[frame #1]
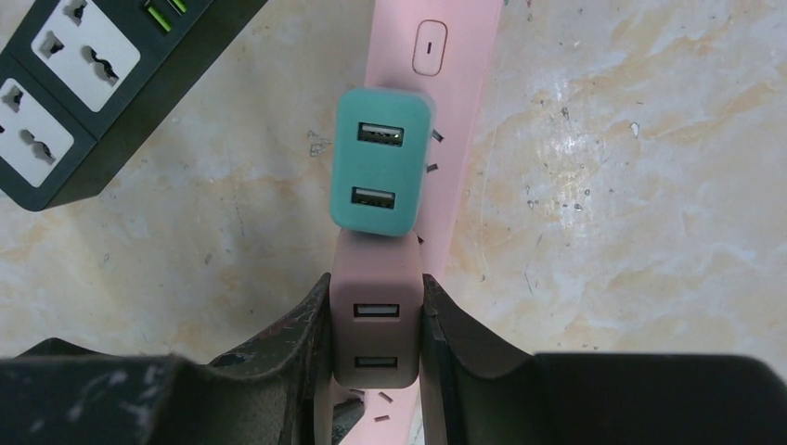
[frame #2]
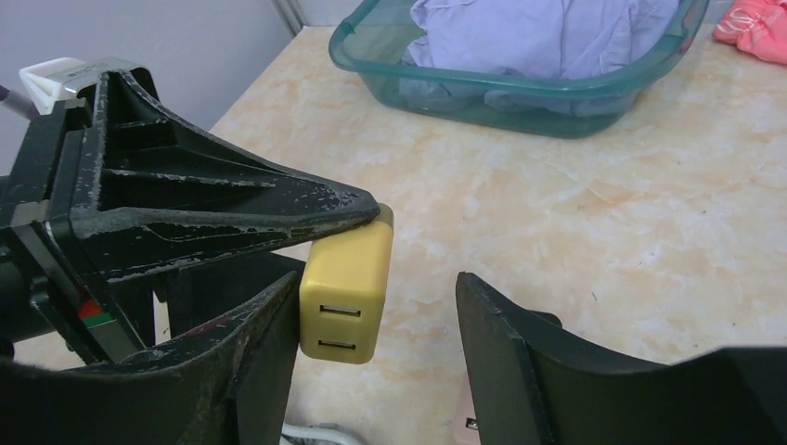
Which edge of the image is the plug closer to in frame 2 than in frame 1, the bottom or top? bottom
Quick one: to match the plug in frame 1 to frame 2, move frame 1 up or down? down
